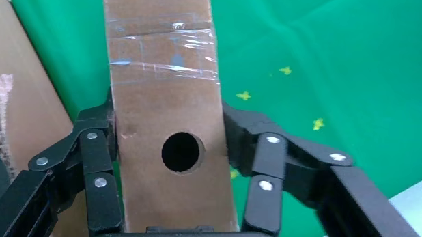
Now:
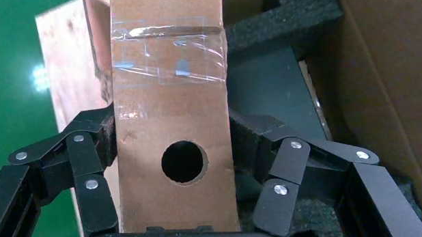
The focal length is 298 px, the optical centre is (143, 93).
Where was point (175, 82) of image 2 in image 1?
moved
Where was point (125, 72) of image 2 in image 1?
moved
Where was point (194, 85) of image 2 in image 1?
moved
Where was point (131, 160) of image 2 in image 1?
moved
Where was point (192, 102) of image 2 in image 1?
moved
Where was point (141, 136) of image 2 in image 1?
moved
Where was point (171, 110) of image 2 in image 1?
moved
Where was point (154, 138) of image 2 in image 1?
moved
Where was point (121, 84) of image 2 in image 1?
moved
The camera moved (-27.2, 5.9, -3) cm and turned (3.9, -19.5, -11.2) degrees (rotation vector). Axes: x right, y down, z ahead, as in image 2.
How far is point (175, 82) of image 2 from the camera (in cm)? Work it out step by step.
In image 1: it moved, so can't triangulate
Estimated depth ~ 13.7 cm
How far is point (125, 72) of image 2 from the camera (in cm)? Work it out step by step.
In image 1: it moved, so can't triangulate
Estimated depth ~ 13.9 cm
